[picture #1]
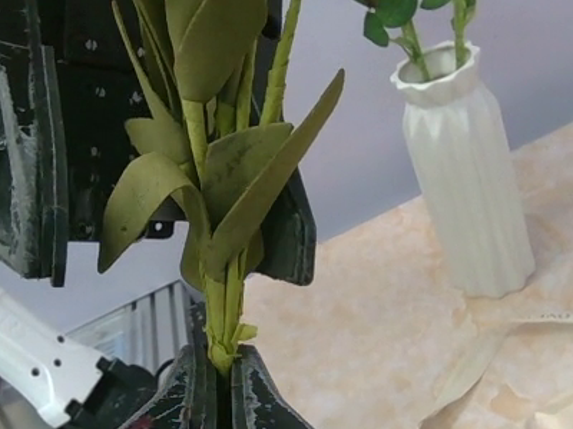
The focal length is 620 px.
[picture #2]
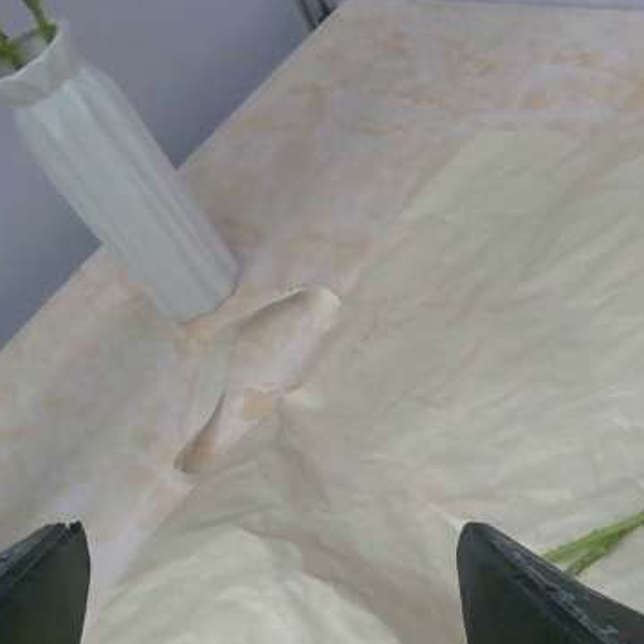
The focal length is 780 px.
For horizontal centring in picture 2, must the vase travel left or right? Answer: right
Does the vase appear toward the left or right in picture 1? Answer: right
